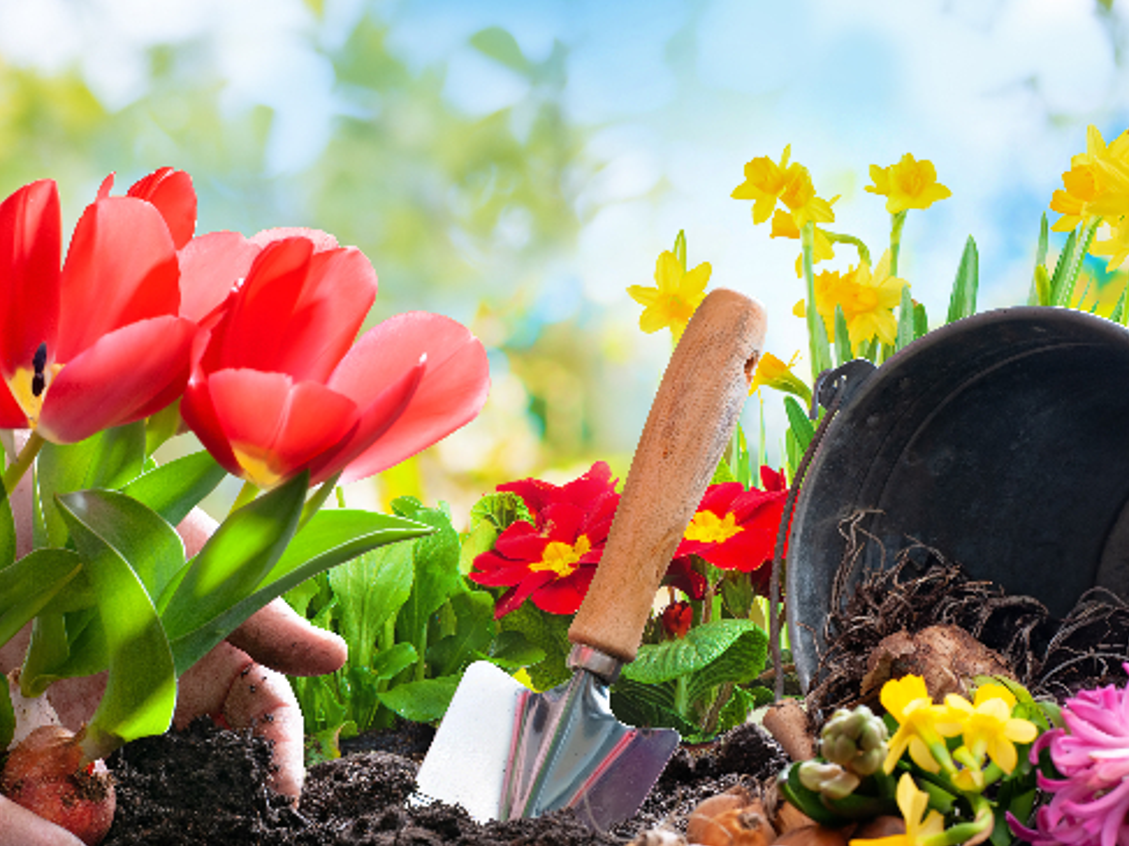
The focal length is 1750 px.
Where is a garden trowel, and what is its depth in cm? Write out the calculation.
Location: (613, 615)
Opposite edges: (511, 819), (747, 300)
Size in pixels = sqrt((747 - 511)^2 + (819 - 300)^2) = 570 px
Real size ≈ 20.9 cm
Distance from the camera = focal length * real size / size in pixels = 1750 * 20.9 / 570 = 64.2 cm
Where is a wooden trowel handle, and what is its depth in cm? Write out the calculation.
Location: (673, 467)
Opposite edges: (599, 647), (738, 295)
Size in pixels = sqrt((738 - 599)^2 + (647 - 295)^2) = 378 px
Real size ≈ 13.9 cm
Distance from the camera = focal length * real size / size in pixels = 1750 * 13.9 / 378 = 64.4 cm
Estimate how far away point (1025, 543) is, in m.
0.70
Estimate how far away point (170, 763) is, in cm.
55.9
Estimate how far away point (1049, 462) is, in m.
0.70
